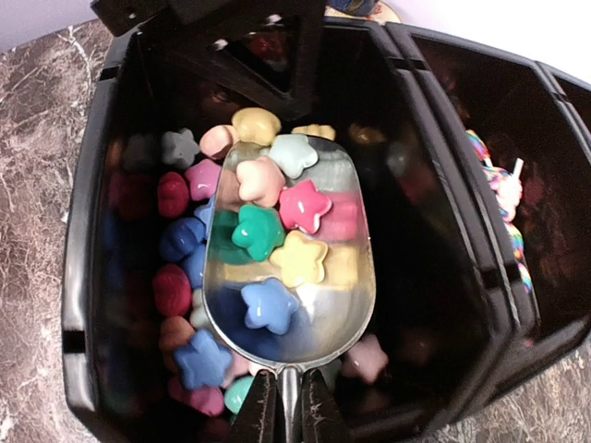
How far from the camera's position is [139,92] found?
115mm

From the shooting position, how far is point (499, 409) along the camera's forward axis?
0.18 meters

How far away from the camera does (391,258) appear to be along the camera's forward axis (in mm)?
129

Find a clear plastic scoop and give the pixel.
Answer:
[304, 318]

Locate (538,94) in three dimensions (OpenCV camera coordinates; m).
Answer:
(0.157, -0.079, 0.142)

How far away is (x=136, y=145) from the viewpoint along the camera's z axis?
0.362 ft

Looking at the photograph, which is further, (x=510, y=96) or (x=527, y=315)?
(x=510, y=96)

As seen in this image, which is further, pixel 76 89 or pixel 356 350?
pixel 76 89

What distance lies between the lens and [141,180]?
115 mm

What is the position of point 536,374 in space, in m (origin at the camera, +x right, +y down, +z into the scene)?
(0.125, 0.076, 0.112)

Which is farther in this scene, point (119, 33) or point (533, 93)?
point (533, 93)

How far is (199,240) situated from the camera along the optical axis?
137 mm

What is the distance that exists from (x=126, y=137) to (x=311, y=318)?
9.3 cm

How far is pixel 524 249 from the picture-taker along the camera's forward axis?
0.17 metres

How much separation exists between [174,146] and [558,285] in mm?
244

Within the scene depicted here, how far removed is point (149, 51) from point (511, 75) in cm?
20.4

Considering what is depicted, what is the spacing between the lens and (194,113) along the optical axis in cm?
15.4

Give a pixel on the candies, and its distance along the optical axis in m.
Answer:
(277, 231), 0.130 m

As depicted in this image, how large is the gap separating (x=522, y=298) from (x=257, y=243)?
98 millimetres

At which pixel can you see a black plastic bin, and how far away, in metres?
(80, 276), 0.065 metres
